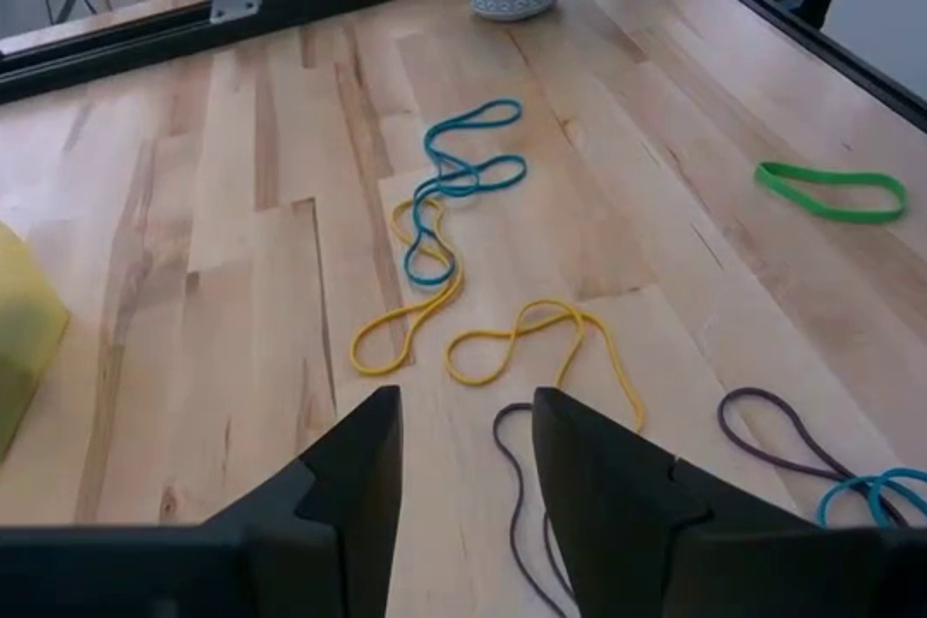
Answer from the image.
Question: After mirroring the image top-to-bottom, is the black strip at pixel [884, 88] on the left or right side? Return JSON.
Answer: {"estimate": "right"}

Question: Taking rightward in the camera view as positive, is the sideways position of the black strip at pixel [884, 88] minus that of the gripper negative or positive? Return JSON.
Answer: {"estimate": "positive"}

